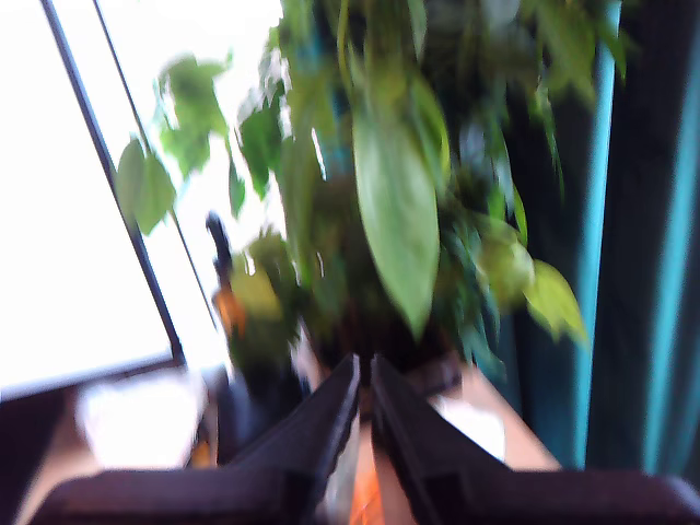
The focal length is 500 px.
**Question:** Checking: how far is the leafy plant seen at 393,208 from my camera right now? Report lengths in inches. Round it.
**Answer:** It's about 8 in away.

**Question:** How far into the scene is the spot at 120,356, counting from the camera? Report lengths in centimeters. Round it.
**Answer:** I'd say 42 cm.

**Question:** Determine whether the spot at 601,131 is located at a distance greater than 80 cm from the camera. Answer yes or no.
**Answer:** no

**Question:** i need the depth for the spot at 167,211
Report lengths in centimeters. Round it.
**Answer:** Maybe 42 cm.

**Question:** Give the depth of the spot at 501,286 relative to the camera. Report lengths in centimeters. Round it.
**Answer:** About 37 cm.

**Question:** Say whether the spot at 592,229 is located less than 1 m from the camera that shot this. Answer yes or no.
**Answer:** yes

